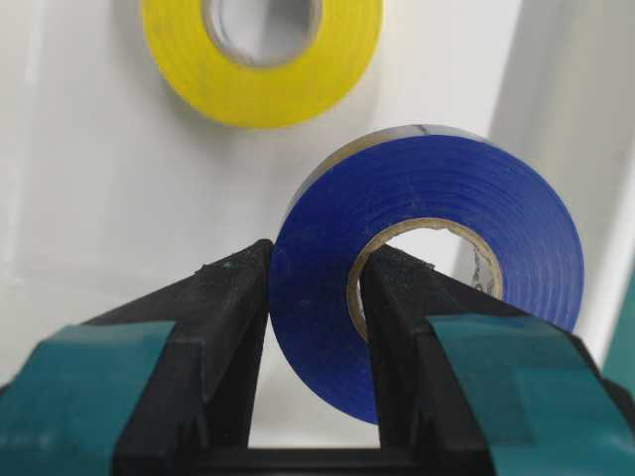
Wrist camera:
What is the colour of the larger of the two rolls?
The larger roll is dark blue.

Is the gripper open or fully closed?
The gripper is open, as there is a visible gap between its two fingers.

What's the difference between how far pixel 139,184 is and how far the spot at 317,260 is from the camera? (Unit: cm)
9.2 cm

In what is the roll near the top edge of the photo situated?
The roll is situated in a white, box-like container.

